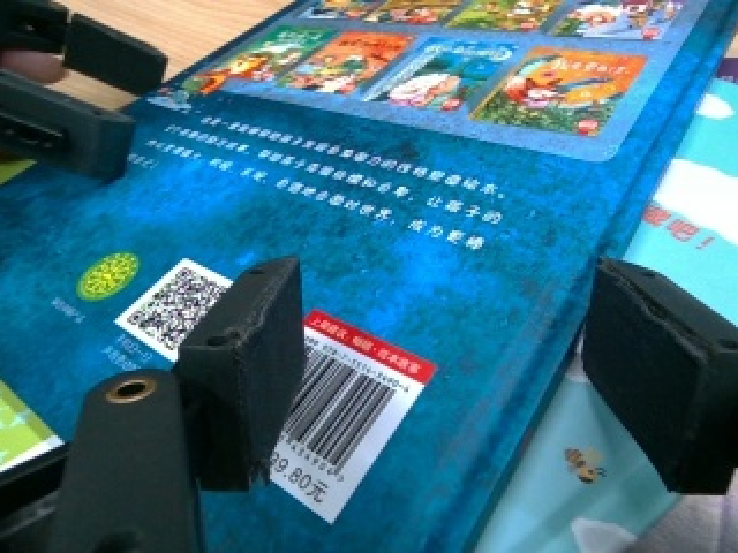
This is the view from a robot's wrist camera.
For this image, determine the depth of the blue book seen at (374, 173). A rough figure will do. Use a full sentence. The blue book seen at (374, 173) is at a depth of 16 cm.
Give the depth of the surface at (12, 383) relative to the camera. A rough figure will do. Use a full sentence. Measured from the camera, the surface at (12, 383) is 13 cm away.
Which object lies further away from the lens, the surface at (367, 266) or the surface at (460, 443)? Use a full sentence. Of the pair the surface at (367, 266) and the surface at (460, 443), the one farther out is the surface at (367, 266).
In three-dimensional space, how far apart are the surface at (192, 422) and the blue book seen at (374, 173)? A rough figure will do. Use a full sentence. A straight line from the surface at (192, 422) to the blue book seen at (374, 173) would be 11 cm long.
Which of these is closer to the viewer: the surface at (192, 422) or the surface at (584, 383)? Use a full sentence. Of the surface at (192, 422) and the surface at (584, 383), the one in front from the camera's view is the surface at (192, 422).
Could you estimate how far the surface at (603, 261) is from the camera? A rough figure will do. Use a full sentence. The surface at (603, 261) has a depth from the camera of 9 cm.
